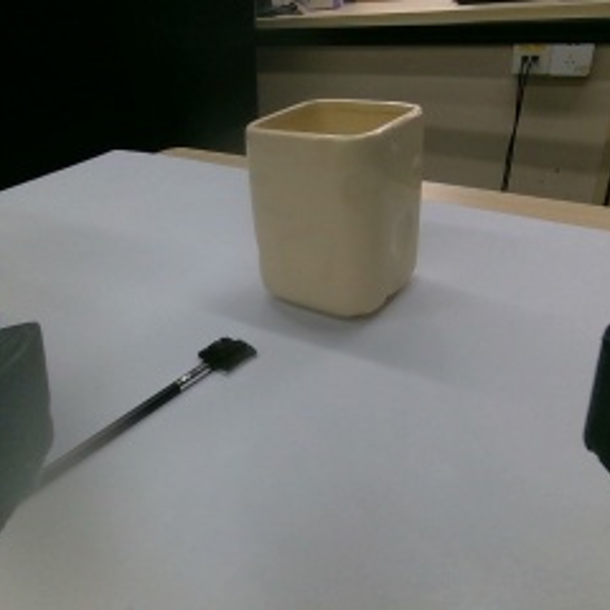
Q1. Can I get the width of the cream square cup @ 336,148?
a: 9.5 cm b: 13.6 cm
A1. a: 9.5 cm

Q2. how long is the cream square cup @ 336,148
a: 7.0 cm b: 25.9 cm c: 3.7 cm d: 13.5 cm
A2. d: 13.5 cm

Q3. What's the depth to the cream square cup @ 336,148?
a: 17.9 cm b: 27.1 cm c: 11.8 cm
A3. b: 27.1 cm

